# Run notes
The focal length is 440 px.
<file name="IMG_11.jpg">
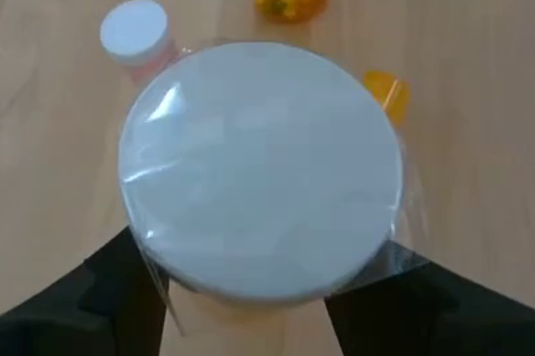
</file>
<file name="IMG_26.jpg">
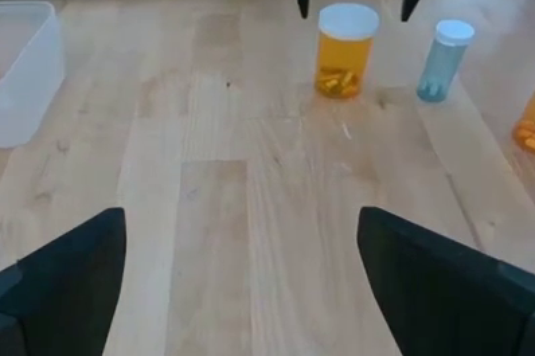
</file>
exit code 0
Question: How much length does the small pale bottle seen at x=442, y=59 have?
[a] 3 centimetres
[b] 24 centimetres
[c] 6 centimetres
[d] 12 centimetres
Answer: [c] 6 centimetres

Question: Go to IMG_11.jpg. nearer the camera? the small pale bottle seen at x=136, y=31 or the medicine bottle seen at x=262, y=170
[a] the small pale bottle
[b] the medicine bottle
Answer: [b] the medicine bottle

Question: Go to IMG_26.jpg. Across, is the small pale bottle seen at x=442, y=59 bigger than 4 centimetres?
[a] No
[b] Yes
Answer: [a] No

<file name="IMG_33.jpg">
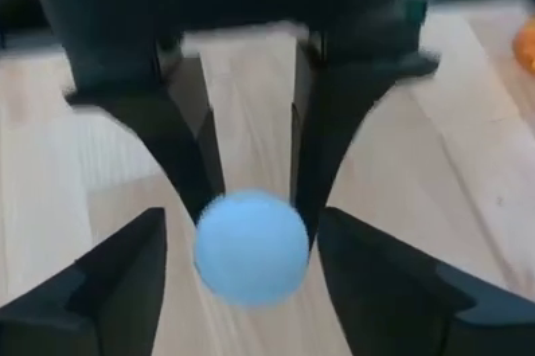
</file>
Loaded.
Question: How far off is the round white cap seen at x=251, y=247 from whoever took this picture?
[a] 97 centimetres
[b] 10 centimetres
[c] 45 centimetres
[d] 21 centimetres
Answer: [b] 10 centimetres

